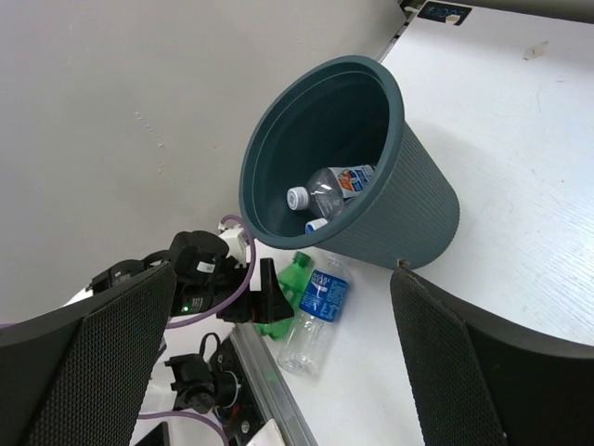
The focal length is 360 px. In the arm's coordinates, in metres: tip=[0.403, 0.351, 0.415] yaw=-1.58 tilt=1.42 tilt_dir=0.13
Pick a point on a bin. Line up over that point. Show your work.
Bin: pixel (427, 190)
Where the gripper would land: (521, 365)
Offset right in the picture ≈ -0.025 m
Offset up in the picture ≈ 0.180 m
Picture right, in the arm's axes = (cos(yaw), sin(yaw)) = (cos(-1.58), sin(-1.58)) = (-0.009, -1.000)
Picture up, in the arm's axes = (-sin(yaw), cos(yaw)) = (1.000, -0.009)
Move = offset right × picture right + offset up × picture up = -0.025 × (-0.009, -1.000) + 0.180 × (1.000, -0.009) = (0.180, 0.023) m
Goal = tip + move = (0.403, 0.351) + (0.180, 0.023) = (0.583, 0.374) m
Distance to move = √(0.180² + 0.023²) = 0.181 m
Already lined up (within 0.02 m)? 0.181 ≥ 0.02, so no
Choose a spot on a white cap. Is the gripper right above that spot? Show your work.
White cap: pixel (297, 198)
Where the gripper would land: (521, 365)
Offset right in the picture ≈ -0.175 m
Offset up in the picture ≈ 0.202 m
Picture right, in the arm's axes = (cos(yaw), sin(yaw)) = (cos(-1.58), sin(-1.58)) = (-0.009, -1.000)
Picture up, in the arm's axes = (-sin(yaw), cos(yaw)) = (1.000, -0.009)
Move = offset right × picture right + offset up × picture up = -0.175 × (-0.009, -1.000) + 0.202 × (1.000, -0.009) = (0.204, 0.173) m
Goal = tip + move = (0.403, 0.351) + (0.204, 0.173) = (0.607, 0.524) m
Distance to move = √(0.204² + 0.173²) = 0.267 m
Lined up (within 0.02 m)? 0.267 ≥ 0.02, so no
